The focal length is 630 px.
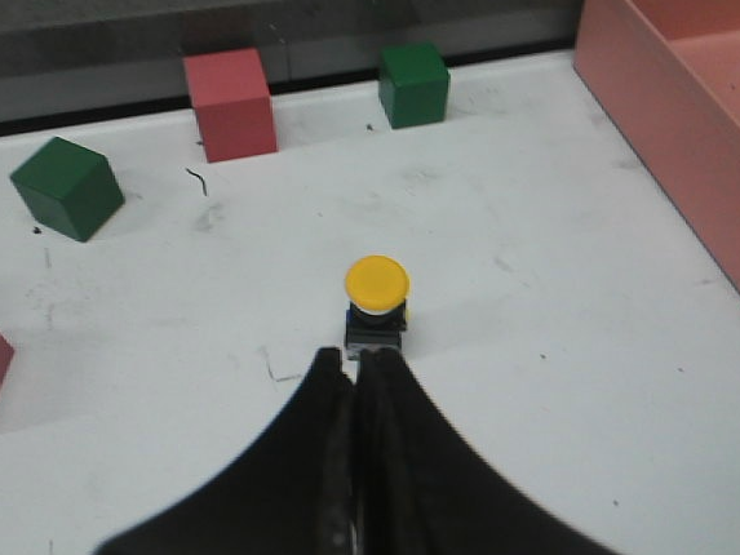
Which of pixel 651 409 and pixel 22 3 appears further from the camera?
pixel 22 3

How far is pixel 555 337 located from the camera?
0.433m

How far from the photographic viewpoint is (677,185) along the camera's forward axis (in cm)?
49.0

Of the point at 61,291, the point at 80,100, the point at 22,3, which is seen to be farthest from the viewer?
the point at 80,100

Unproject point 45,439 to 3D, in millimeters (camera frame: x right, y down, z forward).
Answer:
(-191, 95, 380)

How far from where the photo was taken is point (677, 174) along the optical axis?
0.486m

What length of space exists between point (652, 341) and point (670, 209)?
12.5cm

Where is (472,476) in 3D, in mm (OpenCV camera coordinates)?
(12, 24, 77)

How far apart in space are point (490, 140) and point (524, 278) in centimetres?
14.3

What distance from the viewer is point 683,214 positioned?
0.494m

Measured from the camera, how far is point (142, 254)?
462 mm

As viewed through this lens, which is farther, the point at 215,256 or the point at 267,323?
the point at 215,256

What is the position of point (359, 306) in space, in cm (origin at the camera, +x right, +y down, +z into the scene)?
(-0.6, 1.7, 36.1)

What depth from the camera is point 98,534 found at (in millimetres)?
351

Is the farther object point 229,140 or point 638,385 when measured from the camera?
point 229,140

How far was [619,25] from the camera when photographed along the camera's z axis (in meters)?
0.504

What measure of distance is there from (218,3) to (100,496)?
356mm

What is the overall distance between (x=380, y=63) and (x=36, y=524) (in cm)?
41.3

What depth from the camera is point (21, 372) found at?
0.405 metres

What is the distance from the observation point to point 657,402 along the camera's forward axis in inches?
16.06

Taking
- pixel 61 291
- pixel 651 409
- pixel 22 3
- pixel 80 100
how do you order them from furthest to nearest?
pixel 80 100
pixel 22 3
pixel 61 291
pixel 651 409

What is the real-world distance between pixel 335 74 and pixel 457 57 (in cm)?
11.7

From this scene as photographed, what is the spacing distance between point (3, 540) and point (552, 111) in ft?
1.666
